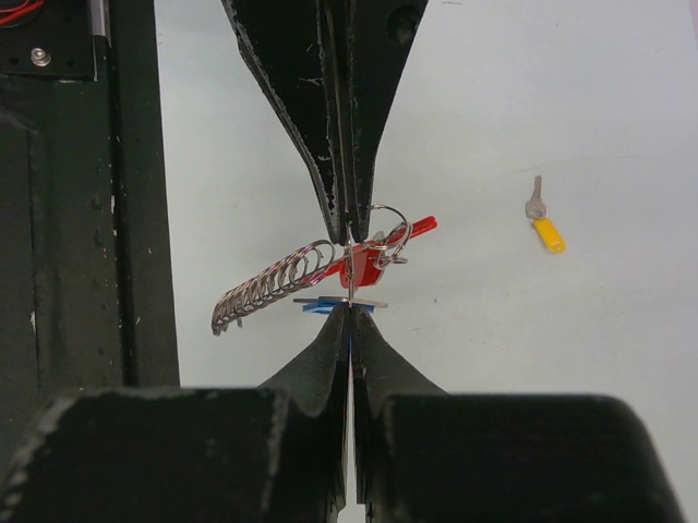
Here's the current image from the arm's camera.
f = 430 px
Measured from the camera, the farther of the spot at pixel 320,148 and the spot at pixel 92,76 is the spot at pixel 92,76.
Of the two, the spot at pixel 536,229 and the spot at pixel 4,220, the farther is the spot at pixel 536,229.
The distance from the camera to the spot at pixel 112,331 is 350 mm.
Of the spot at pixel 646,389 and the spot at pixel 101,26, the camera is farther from the spot at pixel 646,389.
